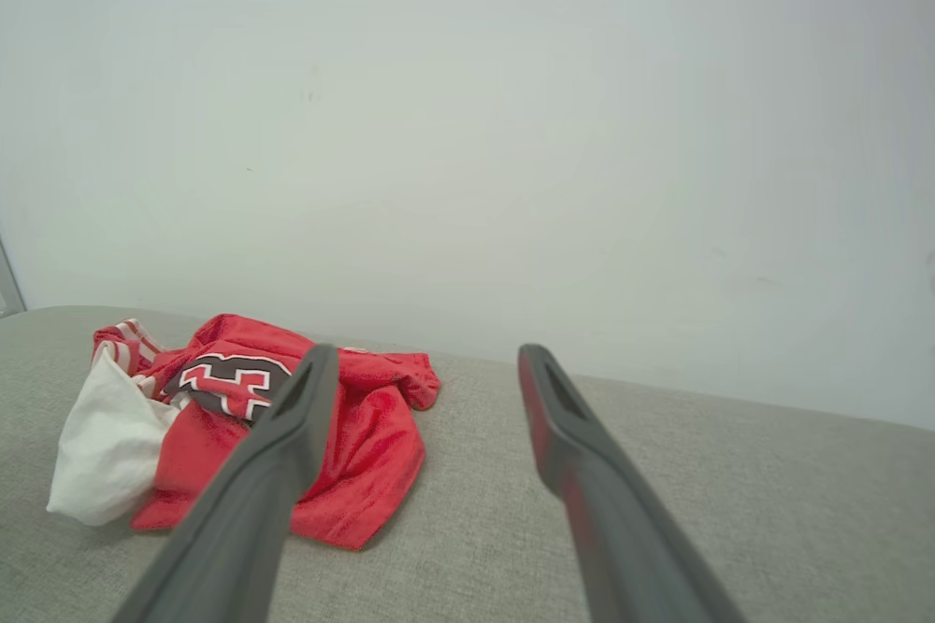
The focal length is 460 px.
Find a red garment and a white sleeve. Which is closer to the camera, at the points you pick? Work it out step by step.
Red garment: at (228, 370), depth ≈ 27.2 cm
White sleeve: at (116, 426), depth ≈ 24.3 cm
Comparison: 24.3 < 27.2
Closer: white sleeve
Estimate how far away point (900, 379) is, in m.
0.49
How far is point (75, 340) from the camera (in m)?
0.48
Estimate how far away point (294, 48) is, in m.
0.55
